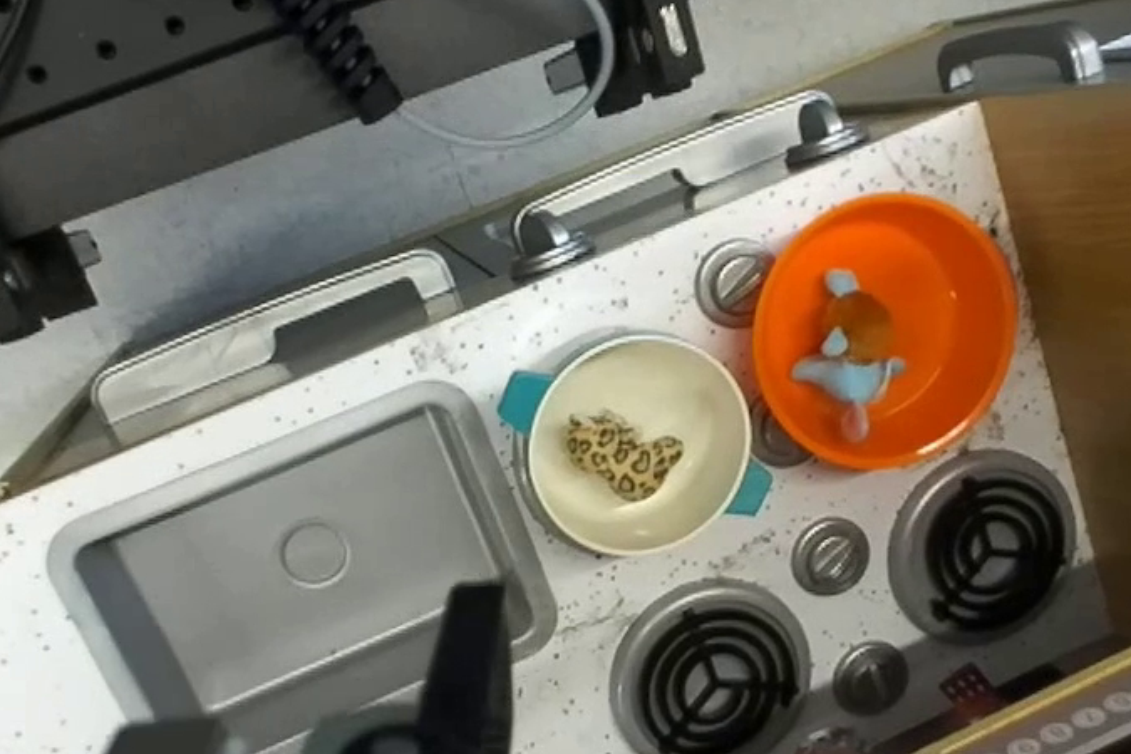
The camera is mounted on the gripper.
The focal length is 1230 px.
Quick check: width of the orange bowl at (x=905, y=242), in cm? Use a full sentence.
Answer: Measured across, the orange bowl at (x=905, y=242) comes to 15.3 cm.
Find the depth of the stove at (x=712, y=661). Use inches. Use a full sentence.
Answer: The camera sees the stove at (x=712, y=661) at a depth of 31.9 in.
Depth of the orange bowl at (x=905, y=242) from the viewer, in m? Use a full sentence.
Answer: From where the picture was taken, the orange bowl at (x=905, y=242) is about 0.727 m away.
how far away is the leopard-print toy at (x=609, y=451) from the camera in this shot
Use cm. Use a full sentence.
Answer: From the lens, the leopard-print toy at (x=609, y=451) is about 71.4 cm away.
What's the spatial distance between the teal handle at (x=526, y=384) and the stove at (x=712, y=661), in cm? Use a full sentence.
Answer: The distance of the teal handle at (x=526, y=384) from the stove at (x=712, y=661) is about 23.2 cm.
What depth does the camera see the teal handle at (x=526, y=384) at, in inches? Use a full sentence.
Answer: The z-distance from the camera to the teal handle at (x=526, y=384) is 27.9 in.
